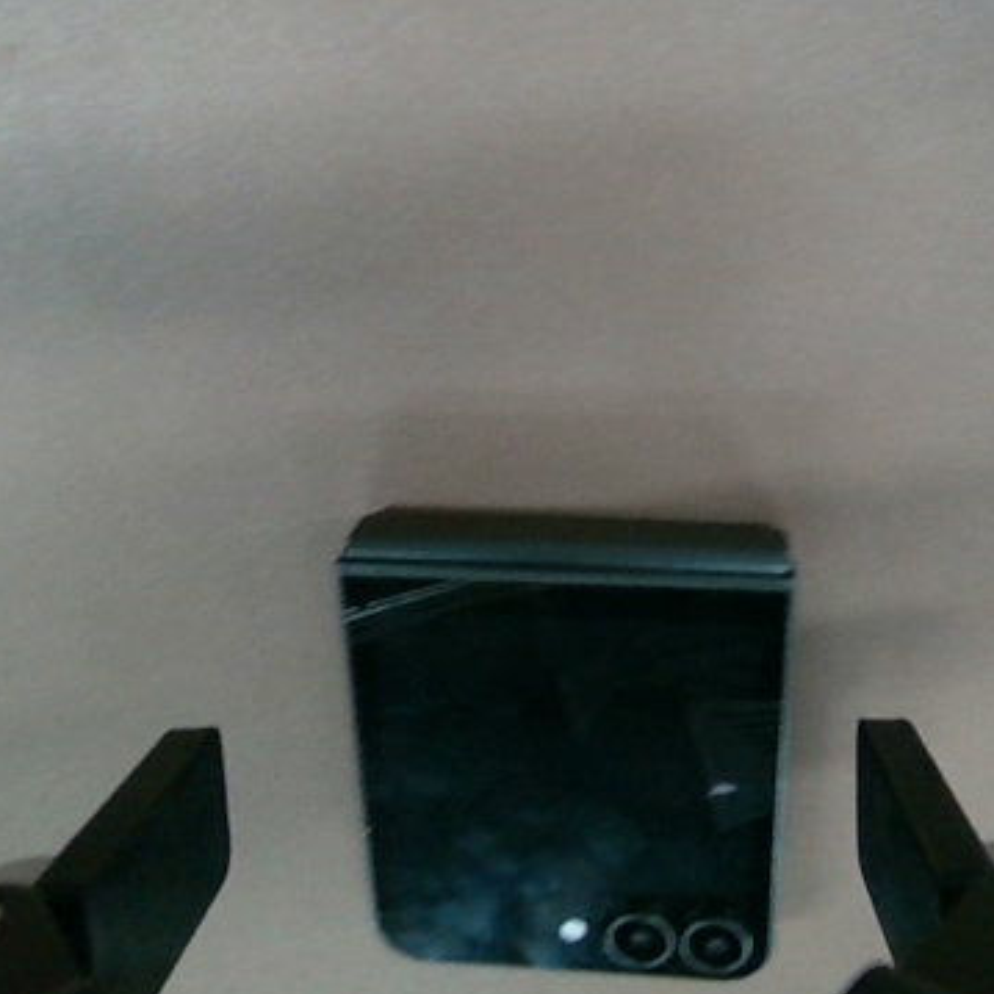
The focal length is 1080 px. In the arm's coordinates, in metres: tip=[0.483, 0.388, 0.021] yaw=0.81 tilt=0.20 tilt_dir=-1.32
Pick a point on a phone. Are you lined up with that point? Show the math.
Phone: pixel (566, 679)
Where the gripper would land: (550, 711)
Gap right in the picture ≈ 0.002 m
Gap up in the picture ≈ 0.006 m
Picture right, in the arm's axes = (cos(yaw), sin(yaw)) = (cos(0.81), sin(0.81)) = (0.689, 0.724)
Picture up, in the arm's axes = (-sin(yaw), cos(yaw)) = (-0.724, 0.689)
Move = gap right · picture right + gap up · picture up = 0.002 · (0.689, 0.724) + 0.006 · (-0.724, 0.689) = (-0.003, 0.006) m
Goal = tip + move = (0.483, 0.388) + (-0.003, 0.006) = (0.480, 0.394) m
Length of the move = √((-0.003)² + 0.006²) = 0.007 m
Lined up (within 0.02 m)? 0.007 < 0.02, so yes
